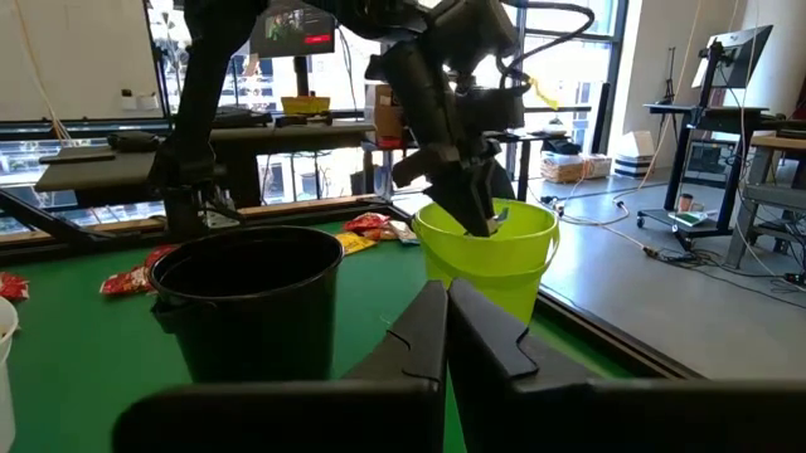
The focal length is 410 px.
Right or left — which way should the gripper go to back away from the black bucket @ [244, 283]? right
Is the green bucket @ [499, 262] to be moved right or left in the image to line up with the gripper, which stays still? left
In the direction the gripper is pointing, would moving 7 in take the fingertips beyond the green bucket @ [499, 262]? no
